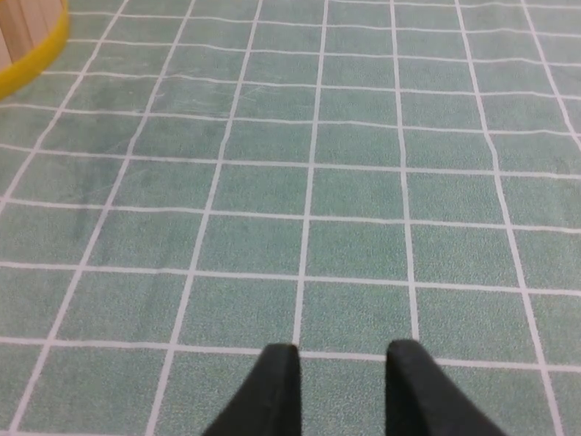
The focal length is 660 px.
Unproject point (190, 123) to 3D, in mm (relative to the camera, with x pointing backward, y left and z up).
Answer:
(-383, 57, 54)

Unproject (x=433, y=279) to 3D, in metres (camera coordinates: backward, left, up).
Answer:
(-0.294, -0.064, -0.027)

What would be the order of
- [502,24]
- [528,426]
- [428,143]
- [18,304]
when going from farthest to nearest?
[502,24] → [428,143] → [18,304] → [528,426]

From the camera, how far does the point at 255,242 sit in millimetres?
312

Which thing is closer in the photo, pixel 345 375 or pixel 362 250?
pixel 345 375

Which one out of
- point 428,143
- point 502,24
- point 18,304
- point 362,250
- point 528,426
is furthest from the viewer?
point 502,24

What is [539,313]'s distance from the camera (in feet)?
0.915

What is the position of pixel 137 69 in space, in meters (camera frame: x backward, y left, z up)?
(-0.427, 0.097, 0.094)

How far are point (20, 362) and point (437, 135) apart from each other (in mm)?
242

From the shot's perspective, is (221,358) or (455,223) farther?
(455,223)

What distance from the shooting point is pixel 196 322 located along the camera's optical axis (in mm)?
278

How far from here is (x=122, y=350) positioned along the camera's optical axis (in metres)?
0.268

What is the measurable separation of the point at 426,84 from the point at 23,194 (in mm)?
242

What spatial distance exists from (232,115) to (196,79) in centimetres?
4.7

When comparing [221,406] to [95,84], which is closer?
[221,406]

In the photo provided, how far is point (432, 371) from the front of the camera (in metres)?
0.098

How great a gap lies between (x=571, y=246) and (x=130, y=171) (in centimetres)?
22.3

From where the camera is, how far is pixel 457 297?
0.938 ft

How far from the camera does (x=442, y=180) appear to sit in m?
0.346

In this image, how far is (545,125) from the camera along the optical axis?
0.380m

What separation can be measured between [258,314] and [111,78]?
211 mm

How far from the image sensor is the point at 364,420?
24.4cm

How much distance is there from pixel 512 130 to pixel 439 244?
10.8cm
